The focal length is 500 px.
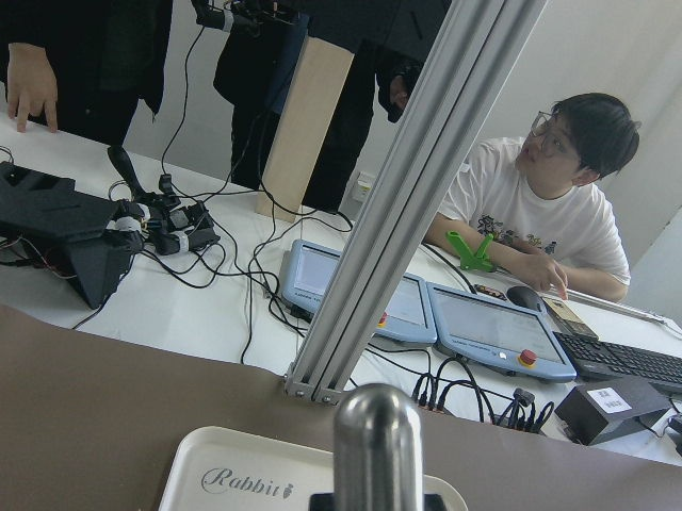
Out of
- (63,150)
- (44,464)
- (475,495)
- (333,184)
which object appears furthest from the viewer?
(333,184)

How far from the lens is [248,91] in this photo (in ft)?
4.297

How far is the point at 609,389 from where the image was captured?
0.919 metres

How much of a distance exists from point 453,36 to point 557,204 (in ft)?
3.581

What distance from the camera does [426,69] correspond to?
40.4 centimetres

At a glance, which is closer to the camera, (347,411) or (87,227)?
(347,411)

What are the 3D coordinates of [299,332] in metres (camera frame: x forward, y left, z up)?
(0.844, 0.071, -0.127)

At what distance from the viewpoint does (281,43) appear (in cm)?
125.1

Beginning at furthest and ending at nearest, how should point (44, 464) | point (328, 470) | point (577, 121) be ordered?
point (577, 121), point (328, 470), point (44, 464)

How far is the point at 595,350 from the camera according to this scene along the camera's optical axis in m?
1.116

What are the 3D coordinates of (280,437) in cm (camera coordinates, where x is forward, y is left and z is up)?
(52.6, 6.5, -19.0)

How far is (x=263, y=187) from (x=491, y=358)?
1.953 feet

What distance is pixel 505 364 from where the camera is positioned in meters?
0.924

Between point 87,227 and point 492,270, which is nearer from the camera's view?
point 87,227

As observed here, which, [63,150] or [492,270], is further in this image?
[492,270]

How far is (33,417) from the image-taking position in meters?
0.447

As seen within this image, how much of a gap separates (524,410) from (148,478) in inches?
23.29

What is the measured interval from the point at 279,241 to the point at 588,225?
0.873 metres

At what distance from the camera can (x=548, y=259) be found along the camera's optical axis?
50.17 inches

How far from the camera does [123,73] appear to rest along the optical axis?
1.267 metres

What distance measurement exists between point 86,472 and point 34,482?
0.128ft

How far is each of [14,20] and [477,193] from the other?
114.4 centimetres

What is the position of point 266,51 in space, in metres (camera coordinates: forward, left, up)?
(1.274, 0.192, 0.532)
